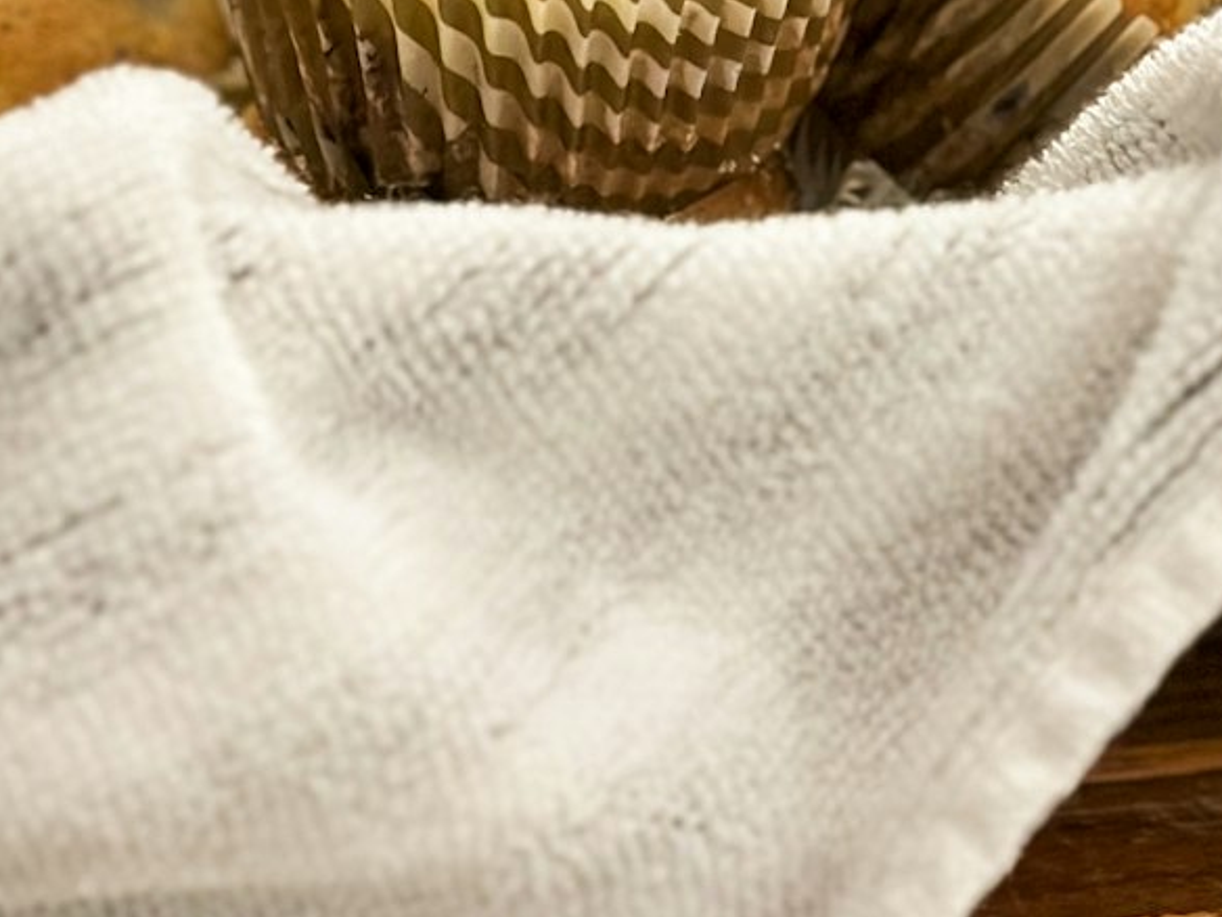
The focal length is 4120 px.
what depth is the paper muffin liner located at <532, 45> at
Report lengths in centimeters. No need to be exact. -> 41
